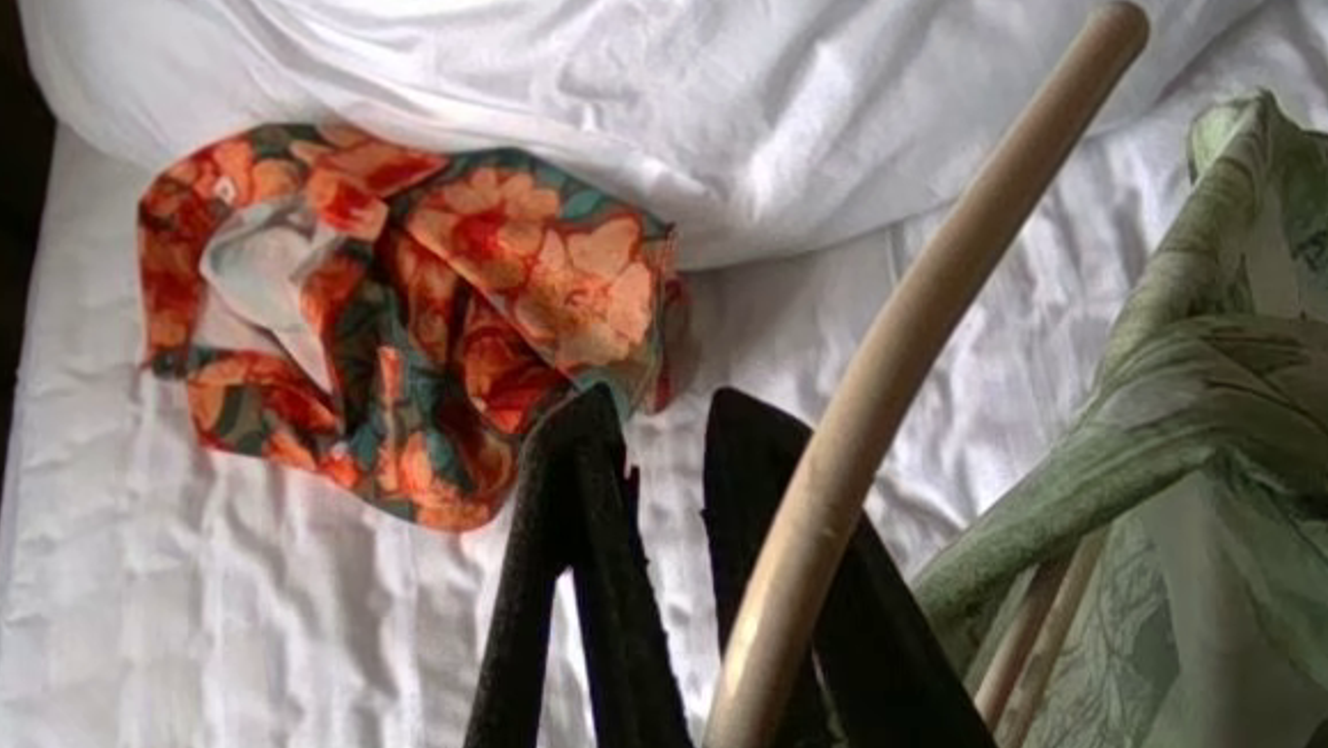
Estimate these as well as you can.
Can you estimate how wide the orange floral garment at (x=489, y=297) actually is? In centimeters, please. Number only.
22.6
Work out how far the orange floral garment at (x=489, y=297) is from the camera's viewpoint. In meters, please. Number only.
0.880
